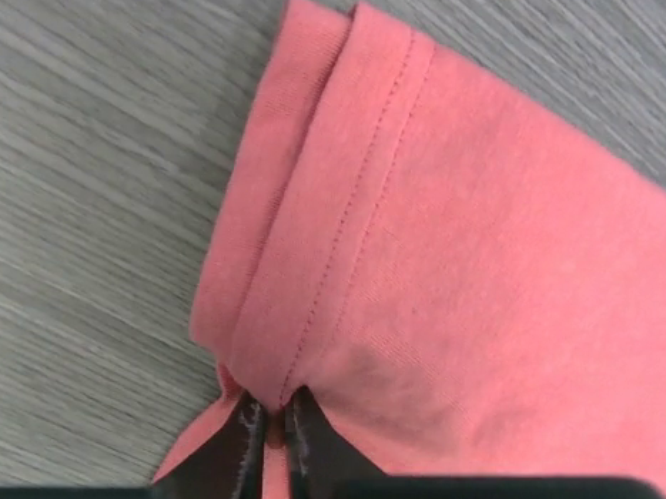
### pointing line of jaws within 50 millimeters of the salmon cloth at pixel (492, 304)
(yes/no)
no

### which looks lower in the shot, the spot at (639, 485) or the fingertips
the spot at (639, 485)

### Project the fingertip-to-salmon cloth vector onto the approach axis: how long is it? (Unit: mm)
26

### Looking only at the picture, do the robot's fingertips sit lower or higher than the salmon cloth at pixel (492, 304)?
lower

